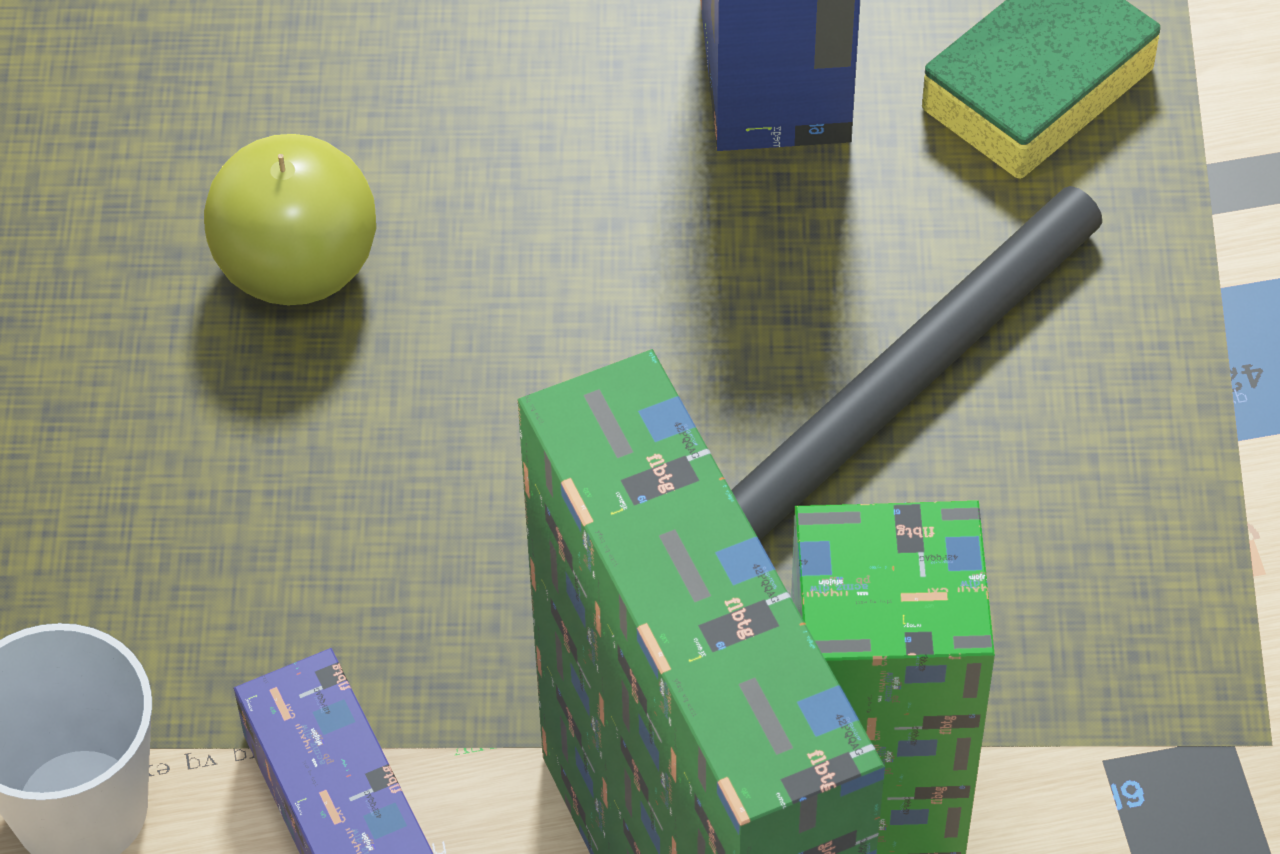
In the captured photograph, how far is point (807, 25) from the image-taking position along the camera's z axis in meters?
1.586

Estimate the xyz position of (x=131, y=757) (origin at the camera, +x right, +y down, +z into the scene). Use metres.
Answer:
(-0.203, 0.132, 1.381)

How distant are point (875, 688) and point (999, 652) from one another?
0.234m

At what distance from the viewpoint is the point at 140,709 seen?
141.4cm

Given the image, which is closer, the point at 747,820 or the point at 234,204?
the point at 747,820

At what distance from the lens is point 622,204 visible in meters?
1.640

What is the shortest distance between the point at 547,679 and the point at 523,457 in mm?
147

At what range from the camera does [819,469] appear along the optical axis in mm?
1530

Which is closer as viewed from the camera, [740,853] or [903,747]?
[740,853]

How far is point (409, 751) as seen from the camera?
147.5 cm

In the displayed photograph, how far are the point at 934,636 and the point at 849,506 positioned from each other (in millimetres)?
64

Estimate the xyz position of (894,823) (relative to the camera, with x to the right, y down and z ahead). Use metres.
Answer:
(0.100, 0.156, 1.364)

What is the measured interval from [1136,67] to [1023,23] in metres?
0.059

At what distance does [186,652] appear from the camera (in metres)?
1.504

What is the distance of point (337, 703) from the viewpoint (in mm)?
1440

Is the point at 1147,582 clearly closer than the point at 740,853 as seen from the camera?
No

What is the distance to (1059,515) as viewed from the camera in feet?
5.049
